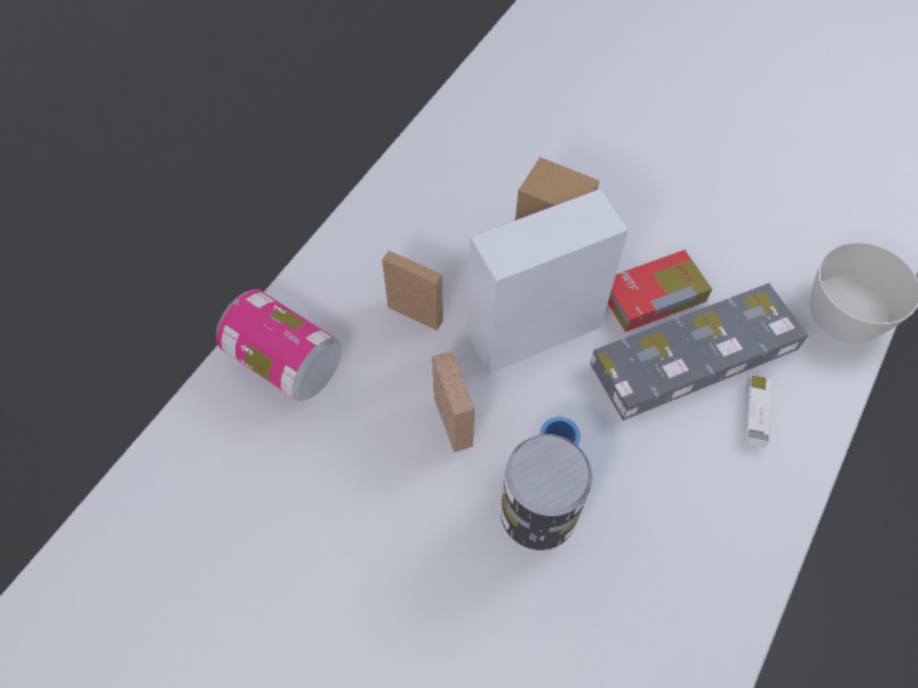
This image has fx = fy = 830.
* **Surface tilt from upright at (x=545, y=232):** 90 degrees
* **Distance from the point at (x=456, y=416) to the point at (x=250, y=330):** 22.8 cm
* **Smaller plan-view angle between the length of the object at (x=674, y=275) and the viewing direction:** 67 degrees
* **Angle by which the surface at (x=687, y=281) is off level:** 0 degrees
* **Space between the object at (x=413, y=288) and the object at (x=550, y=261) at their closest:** 3.2 cm
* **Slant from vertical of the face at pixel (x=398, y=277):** 0 degrees
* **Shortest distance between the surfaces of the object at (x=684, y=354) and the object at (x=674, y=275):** 1.9 cm
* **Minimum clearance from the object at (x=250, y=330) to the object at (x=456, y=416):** 10.2 cm
